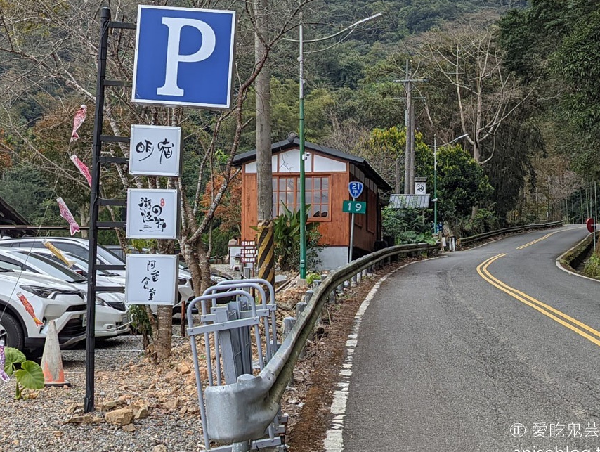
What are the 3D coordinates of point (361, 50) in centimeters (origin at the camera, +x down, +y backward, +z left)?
(-1332, -5528, -466)

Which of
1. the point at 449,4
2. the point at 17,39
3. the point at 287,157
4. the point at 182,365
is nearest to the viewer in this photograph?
the point at 182,365

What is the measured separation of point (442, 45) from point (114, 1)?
159ft

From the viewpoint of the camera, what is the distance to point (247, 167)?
88.3 feet

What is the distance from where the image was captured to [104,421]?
6051 millimetres

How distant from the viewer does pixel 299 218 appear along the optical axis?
23.1 m

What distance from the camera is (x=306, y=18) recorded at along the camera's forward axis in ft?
34.0

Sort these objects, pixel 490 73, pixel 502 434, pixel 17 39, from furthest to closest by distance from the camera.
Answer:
pixel 490 73 → pixel 17 39 → pixel 502 434

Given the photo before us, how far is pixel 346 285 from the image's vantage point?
1751cm

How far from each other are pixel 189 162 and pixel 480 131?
43.3 meters

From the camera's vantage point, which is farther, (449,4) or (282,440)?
(449,4)

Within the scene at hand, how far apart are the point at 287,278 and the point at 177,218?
14.8m

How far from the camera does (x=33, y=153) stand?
1172 centimetres

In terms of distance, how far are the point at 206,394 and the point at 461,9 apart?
228 feet

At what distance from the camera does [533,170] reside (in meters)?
63.7

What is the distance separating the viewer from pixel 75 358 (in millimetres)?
10194

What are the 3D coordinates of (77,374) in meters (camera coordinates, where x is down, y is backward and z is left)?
(1.73, -8.57, 2.59)

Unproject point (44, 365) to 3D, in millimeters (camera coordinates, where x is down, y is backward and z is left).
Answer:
(1431, -7518, 2613)

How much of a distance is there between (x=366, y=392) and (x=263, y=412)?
244cm

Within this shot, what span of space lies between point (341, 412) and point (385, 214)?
32.7m

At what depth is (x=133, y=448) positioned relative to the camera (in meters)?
5.46

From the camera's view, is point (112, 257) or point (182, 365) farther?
point (112, 257)

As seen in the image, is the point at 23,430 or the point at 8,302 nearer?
the point at 23,430
